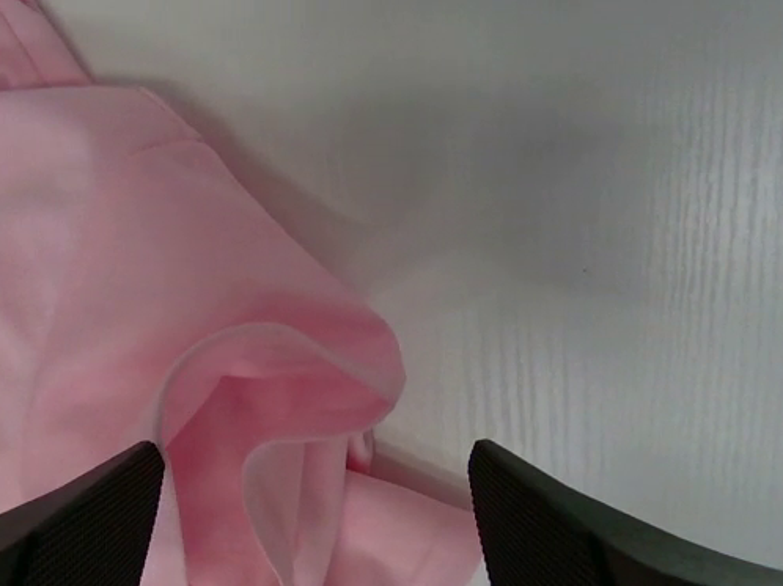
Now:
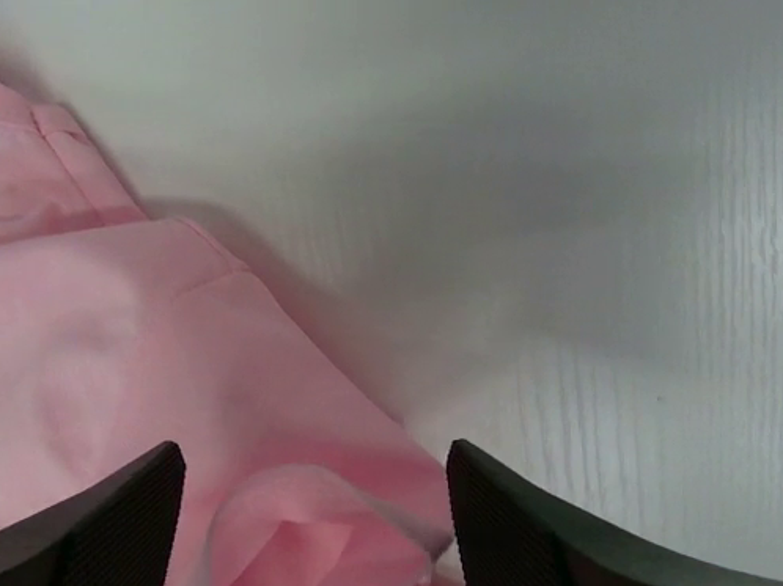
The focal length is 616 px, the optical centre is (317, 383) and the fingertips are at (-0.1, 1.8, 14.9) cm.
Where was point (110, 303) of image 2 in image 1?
[61, 161]
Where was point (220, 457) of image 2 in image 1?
[173, 311]
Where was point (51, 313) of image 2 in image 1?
out of view
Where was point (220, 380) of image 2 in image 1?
[175, 237]
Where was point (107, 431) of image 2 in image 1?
[60, 288]
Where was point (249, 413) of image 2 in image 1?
[205, 270]
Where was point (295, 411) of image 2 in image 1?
[248, 268]
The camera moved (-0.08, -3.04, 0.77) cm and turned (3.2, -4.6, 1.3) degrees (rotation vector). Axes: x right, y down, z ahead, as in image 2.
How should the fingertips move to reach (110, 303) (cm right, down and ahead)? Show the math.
Match in image 1: (61, 161)
Lens distortion: small
With the camera's turn undone = (61, 161) rotated by (-3.2, 4.6, -1.3) degrees = (117, 210)
Parallax in y = 210 - 303 = -93 px
Pixels from centre = 210 - 383 = -173 px
Depth = (focal length · move down - pixels from centre · move ahead) / parallax = (616 · (-3.04) - (-173) · 0.77) / (-93) = (-1872.64 - (-133.21)) / (-93) = -1739.43 / (-93) = 18.7 cm
Right of the camera = (x - centre x) · depth / focal length = (110 - 317) · 18.7 / 616 = -6.3 cm
Down from the camera = (y - centre y) · depth / focal length = (303 - 383) · 18.7 / 616 = -2.4 cm
From the fingertips = (right, down, depth) - fingertips = (-6.3, -2.4, 18.7) - (-0.1, 1.8, 14.9) = (-6.2, -4.2, 3.8) cm
Would the fingertips close on that exact spot? no
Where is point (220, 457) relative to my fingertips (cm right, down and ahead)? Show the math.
Match in image 1: (173, 311)
Lens distortion: small
With the camera's turn undone = (173, 311) rotated by (-3.2, 4.6, -1.3) degrees = (224, 349)
Parallax in y = 349 - 457 = -108 px
Pixels from centre = 349 - 383 = -34 px
Depth = (focal length · move down - pixels from centre · move ahead) / parallax = (616 · (-3.04) - (-34) · 0.77) / (-108) = (-1872.64 - (-26.18)) / (-108) = -1846.46 / (-108) = 17.1 cm
Right of the camera = (x - centre x) · depth / focal length = (220 - 317) · 17.1 / 616 = -2.7 cm
Down from the camera = (y - centre y) · depth / focal length = (457 - 383) · 17.1 / 616 = 2.1 cm
From the fingertips = (right, down, depth) - fingertips = (-2.7, 2.1, 17.1) - (-0.1, 1.8, 14.9) = (-2.6, 0.3, 2.2) cm
Would the fingertips close on that exact spot? maybe
